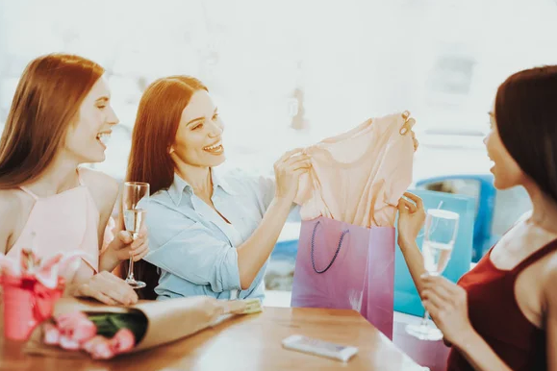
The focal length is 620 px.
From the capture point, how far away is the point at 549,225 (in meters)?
1.47

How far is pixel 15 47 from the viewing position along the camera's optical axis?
147 inches

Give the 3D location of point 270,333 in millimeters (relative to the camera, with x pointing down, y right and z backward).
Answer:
(346, -18, -1459)

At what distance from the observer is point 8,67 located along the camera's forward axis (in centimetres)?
374

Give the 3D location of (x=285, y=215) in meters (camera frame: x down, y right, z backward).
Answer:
(0.10, 0.02, -2.10)

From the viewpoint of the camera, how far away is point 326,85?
399 cm

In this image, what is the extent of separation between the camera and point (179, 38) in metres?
3.79

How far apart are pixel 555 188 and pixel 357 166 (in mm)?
832

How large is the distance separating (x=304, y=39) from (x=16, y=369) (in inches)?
122

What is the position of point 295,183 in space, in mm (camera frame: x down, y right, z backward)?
(-8, 59, -2127)

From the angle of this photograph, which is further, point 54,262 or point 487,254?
point 487,254

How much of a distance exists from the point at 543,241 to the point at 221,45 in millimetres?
2769

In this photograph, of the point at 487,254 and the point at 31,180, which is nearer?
the point at 487,254

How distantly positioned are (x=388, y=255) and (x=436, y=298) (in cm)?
61

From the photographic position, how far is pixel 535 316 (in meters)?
1.40

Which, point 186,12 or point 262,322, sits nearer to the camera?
point 262,322

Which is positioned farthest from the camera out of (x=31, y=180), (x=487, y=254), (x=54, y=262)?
(x=31, y=180)

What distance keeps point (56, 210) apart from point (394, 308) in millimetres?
1354

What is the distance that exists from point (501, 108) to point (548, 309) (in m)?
0.48

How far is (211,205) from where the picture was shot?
2.23m

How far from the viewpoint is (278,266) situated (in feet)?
13.0

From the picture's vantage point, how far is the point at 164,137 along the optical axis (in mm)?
2130

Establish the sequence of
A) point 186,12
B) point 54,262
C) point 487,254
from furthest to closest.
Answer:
point 186,12, point 487,254, point 54,262
